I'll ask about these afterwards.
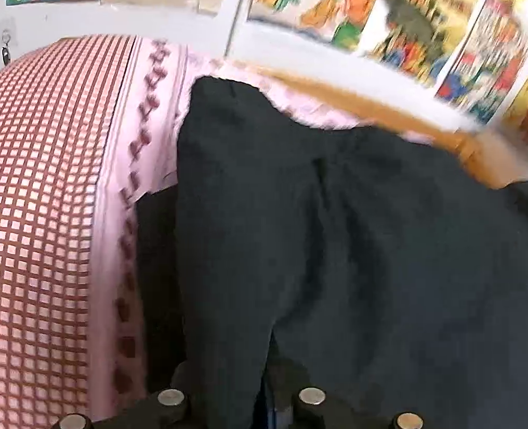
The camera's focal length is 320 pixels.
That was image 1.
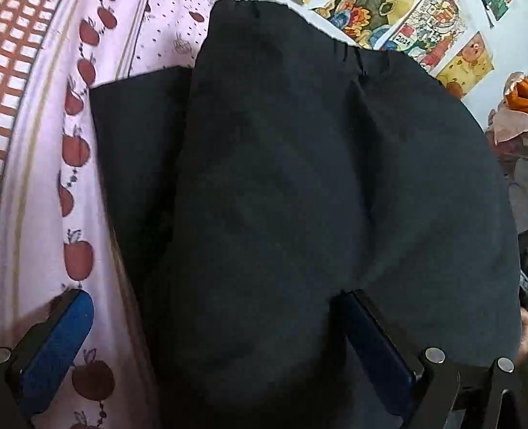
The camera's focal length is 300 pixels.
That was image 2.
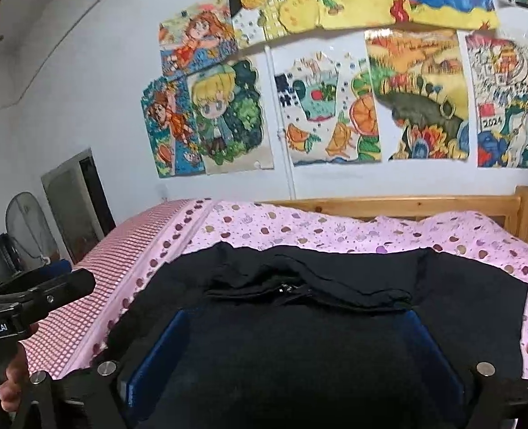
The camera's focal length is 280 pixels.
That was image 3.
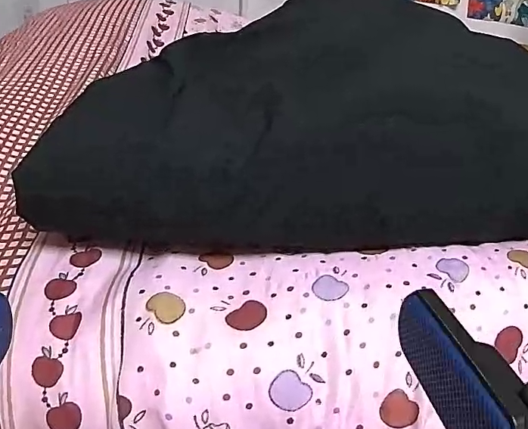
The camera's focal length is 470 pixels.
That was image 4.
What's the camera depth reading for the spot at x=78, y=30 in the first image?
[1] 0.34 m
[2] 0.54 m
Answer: 2
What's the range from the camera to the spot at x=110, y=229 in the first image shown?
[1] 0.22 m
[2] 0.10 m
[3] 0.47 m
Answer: 1
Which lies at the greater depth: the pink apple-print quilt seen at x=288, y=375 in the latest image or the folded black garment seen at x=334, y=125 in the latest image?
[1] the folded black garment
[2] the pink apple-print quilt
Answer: 1
